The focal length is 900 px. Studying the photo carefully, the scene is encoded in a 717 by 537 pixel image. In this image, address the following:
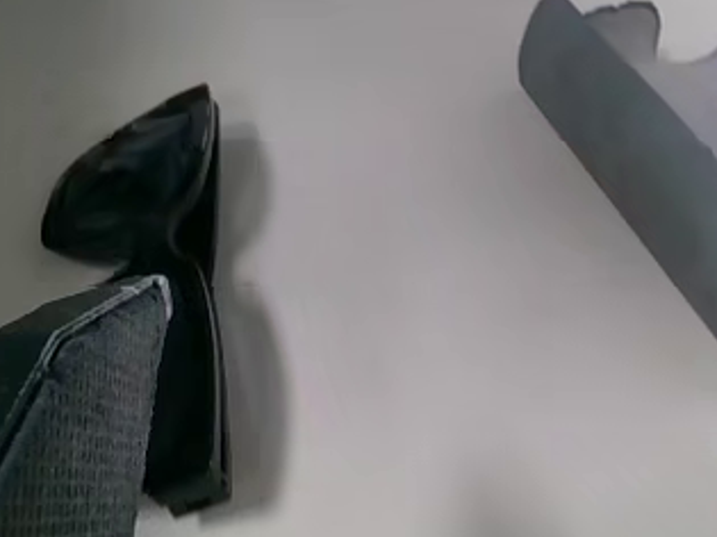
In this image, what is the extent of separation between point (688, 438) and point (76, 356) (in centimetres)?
16.9

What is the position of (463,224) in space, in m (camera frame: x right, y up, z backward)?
(0.031, 0.013, -0.265)

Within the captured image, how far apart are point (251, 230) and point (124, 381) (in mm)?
176

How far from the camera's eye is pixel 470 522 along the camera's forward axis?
0.193 metres

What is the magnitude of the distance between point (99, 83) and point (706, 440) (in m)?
0.230

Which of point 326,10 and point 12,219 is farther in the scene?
point 326,10

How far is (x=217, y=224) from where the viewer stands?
0.250 m

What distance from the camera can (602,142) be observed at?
27.6 cm

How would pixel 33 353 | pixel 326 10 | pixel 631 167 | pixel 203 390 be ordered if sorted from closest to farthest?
pixel 33 353
pixel 203 390
pixel 631 167
pixel 326 10

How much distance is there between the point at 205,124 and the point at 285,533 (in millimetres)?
121

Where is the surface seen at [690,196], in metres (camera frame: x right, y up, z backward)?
(0.091, 0.020, -0.241)

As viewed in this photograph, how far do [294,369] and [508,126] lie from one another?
0.412 feet

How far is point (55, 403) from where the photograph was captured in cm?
7.2

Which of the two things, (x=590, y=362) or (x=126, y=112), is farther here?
(x=126, y=112)

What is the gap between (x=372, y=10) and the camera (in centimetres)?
36.0

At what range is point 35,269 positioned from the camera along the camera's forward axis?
0.251 m

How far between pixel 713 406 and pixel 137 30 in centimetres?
24.6

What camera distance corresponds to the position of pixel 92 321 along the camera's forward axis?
82 millimetres

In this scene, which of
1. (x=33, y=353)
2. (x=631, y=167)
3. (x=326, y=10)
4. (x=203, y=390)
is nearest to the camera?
(x=33, y=353)

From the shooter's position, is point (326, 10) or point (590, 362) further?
point (326, 10)

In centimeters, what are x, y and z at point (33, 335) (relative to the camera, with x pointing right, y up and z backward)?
(-2.7, -0.6, -7.7)

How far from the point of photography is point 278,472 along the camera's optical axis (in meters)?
0.203

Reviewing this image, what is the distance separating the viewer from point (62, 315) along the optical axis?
82 millimetres
